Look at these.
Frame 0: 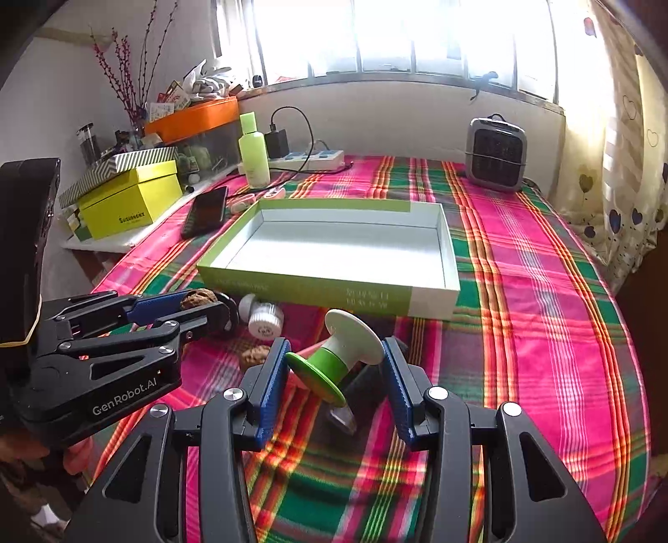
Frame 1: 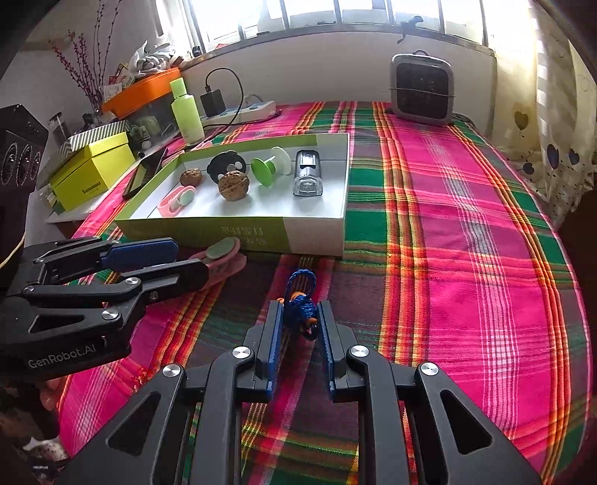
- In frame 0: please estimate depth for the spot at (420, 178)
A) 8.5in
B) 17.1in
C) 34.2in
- B
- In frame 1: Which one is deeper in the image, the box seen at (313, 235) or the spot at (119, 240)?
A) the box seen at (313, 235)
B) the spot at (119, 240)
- B
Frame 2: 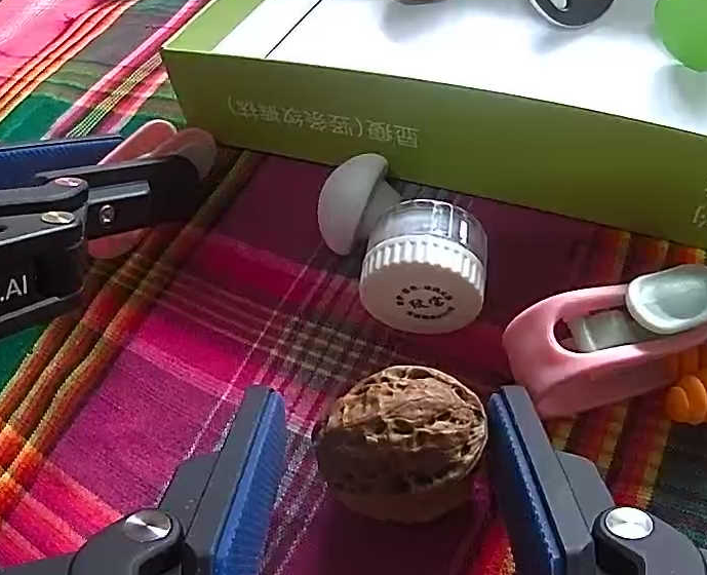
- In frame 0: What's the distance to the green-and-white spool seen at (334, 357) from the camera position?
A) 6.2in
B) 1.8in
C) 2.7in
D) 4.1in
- D
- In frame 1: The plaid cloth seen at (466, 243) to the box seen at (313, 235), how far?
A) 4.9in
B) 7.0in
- A
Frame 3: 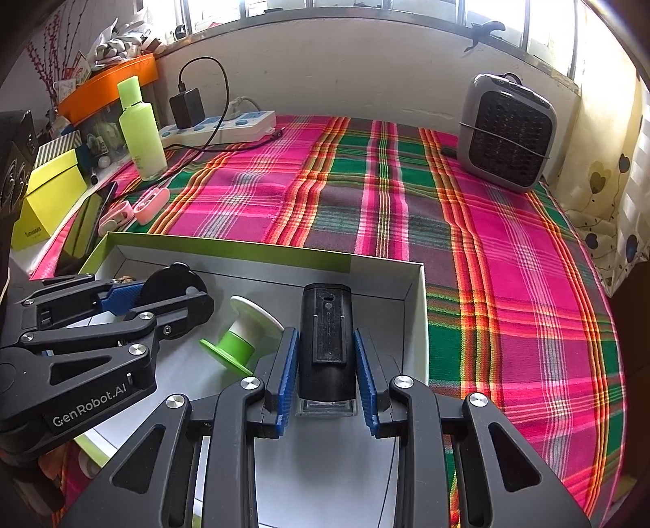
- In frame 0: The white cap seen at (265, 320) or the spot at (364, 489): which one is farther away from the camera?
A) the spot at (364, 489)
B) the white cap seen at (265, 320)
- B
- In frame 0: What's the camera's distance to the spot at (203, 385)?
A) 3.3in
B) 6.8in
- B
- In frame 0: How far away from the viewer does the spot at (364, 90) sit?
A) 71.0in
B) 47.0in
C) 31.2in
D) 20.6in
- D
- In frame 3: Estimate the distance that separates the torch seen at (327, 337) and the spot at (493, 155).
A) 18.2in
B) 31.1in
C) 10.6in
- C
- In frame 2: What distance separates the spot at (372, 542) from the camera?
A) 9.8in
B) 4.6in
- B
